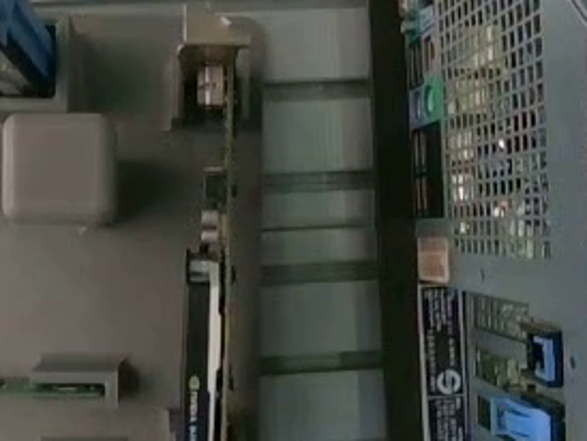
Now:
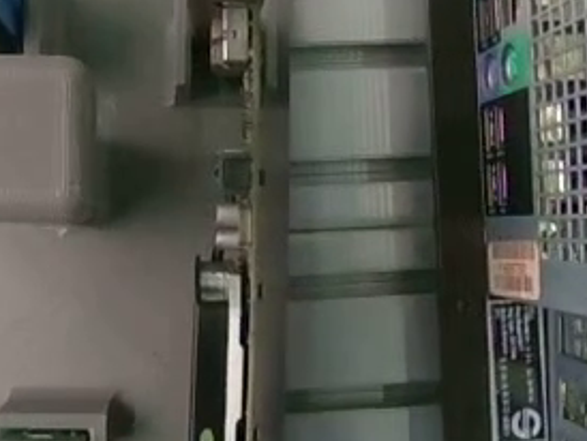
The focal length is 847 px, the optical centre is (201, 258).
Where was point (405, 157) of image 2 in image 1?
[355, 170]
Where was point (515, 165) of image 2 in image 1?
[432, 179]
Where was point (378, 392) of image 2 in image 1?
[336, 358]
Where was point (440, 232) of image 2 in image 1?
[380, 230]
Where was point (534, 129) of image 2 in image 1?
[445, 152]
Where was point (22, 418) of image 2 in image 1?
[52, 375]
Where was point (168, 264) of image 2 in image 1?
[164, 255]
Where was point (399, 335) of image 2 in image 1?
[351, 312]
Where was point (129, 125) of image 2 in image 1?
[134, 145]
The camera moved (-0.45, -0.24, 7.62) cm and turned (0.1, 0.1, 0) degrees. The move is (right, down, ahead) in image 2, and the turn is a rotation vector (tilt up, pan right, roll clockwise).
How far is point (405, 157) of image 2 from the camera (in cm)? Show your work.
In image 1: (355, 170)
Lens distortion: small
Without the rotation = (355, 170) rotated by (-0.1, -0.1, 0) degrees = (353, 172)
Parallax in x = 353 - 405 = -52 px
Pixels from centre = 353 - 201 = 152 px
Depth = (focal length × move right - pixels from centre × move ahead) / parallax = (847 × (-0.45) - 152 × 7.62) / (-52) = (-381.15 - 1158.24) / (-52) = -1539.39 / (-52) = 29.6 cm
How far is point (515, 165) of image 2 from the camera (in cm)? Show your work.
In image 1: (432, 179)
Lens distortion: small
Without the rotation = (432, 179) rotated by (-0.1, -0.1, 0) degrees = (430, 181)
Parallax in x = 430 - 515 = -85 px
Pixels from centre = 430 - 201 = 229 px
Depth = (focal length × move right - pixels from centre × move ahead) / parallax = (847 × (-0.45) - 229 × 7.62) / (-85) = (-381.15 - 1744.98) / (-85) = -2126.13 / (-85) = 25.0 cm
